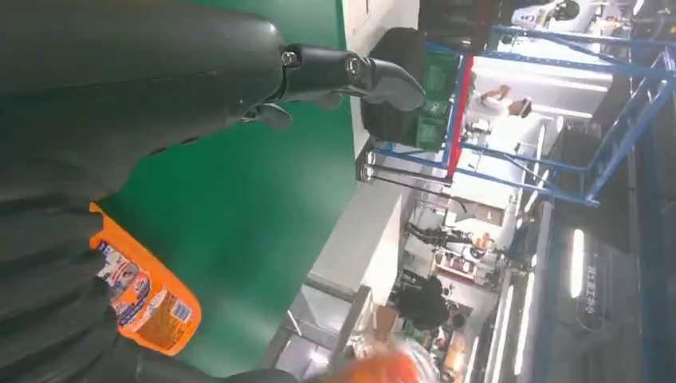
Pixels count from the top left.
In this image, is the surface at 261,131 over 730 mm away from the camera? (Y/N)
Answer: N
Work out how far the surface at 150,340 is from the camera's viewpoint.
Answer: 32.9 cm
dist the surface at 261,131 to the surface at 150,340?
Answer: 30.1 cm
